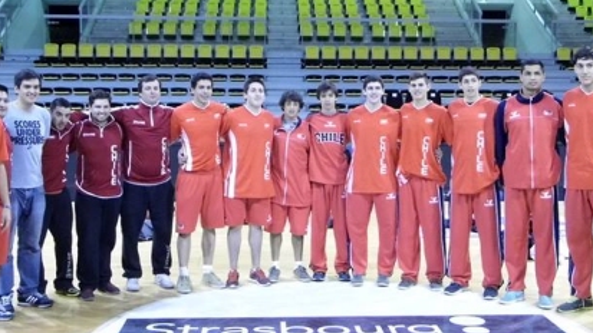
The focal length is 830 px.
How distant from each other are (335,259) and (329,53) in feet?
32.2

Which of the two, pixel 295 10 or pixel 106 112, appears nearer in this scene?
pixel 106 112

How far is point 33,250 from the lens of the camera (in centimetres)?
573

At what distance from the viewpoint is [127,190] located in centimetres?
612

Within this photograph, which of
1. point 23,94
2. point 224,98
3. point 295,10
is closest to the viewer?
point 23,94

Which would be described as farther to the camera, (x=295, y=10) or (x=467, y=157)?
(x=295, y=10)

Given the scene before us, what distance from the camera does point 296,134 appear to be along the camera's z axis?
646 centimetres

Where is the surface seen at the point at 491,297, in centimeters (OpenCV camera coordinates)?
(139, 93, 583)

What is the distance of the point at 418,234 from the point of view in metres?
6.27

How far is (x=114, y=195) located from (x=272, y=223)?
1.24 metres

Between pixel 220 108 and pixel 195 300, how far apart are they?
145 centimetres

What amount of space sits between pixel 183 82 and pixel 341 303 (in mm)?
10213

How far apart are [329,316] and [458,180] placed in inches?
56.4

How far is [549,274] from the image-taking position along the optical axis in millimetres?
5670

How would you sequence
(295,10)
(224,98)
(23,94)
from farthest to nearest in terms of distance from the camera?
1. (295,10)
2. (224,98)
3. (23,94)

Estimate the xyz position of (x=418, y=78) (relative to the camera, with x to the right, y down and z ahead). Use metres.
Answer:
(0.89, -0.64, 6.02)

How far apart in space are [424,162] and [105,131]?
7.65ft

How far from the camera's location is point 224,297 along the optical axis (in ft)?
19.5

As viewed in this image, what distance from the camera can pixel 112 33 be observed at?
16573 mm

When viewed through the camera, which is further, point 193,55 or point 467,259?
point 193,55

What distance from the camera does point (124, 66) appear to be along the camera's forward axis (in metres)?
15.9

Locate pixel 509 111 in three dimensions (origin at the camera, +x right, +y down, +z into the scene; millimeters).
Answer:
(1473, -383, 5707)

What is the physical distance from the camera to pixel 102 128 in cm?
596
